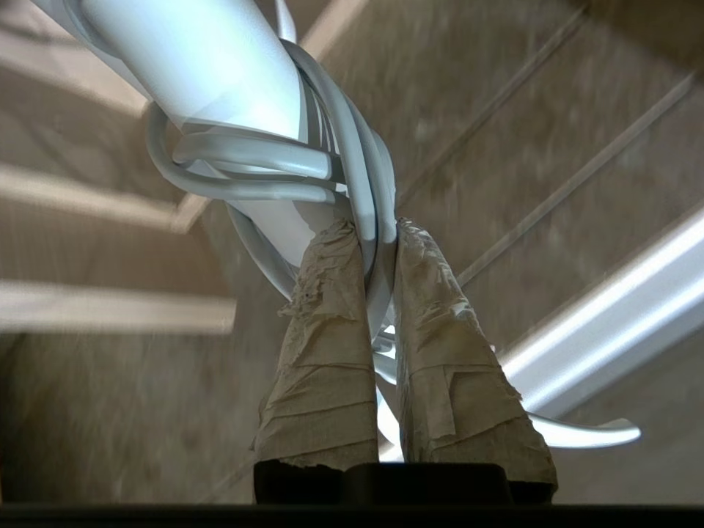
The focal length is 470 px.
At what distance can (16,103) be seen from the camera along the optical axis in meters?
0.330

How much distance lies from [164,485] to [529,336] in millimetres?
439

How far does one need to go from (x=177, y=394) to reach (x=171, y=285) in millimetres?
251

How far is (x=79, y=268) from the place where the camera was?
0.962 ft

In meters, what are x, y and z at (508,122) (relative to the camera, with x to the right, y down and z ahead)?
(0.109, -0.099, 0.334)

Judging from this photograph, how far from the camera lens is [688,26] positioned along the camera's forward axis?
10.90 inches

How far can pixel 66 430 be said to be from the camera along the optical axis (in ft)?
2.213

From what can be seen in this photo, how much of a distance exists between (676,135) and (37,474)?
2.936ft

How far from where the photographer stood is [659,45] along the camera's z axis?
284mm

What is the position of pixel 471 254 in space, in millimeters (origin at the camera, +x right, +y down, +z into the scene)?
(85, -7, 342)

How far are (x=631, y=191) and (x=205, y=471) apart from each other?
0.461 m

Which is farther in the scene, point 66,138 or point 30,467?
point 30,467

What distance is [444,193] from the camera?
358mm

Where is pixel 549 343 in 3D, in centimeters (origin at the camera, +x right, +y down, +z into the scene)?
(13.0, 5.3, 31.6)

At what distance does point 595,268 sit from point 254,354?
31.3 cm

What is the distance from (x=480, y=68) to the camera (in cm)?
35.0

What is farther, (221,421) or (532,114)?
(221,421)

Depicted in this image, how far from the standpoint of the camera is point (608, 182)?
0.967 feet

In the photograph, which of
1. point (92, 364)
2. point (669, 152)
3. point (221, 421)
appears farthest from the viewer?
point (92, 364)

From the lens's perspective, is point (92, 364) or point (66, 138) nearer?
point (66, 138)

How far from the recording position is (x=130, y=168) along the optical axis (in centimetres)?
37.4

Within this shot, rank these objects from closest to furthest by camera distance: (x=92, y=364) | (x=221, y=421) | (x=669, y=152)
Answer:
1. (x=669, y=152)
2. (x=221, y=421)
3. (x=92, y=364)

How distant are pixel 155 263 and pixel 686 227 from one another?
339 millimetres
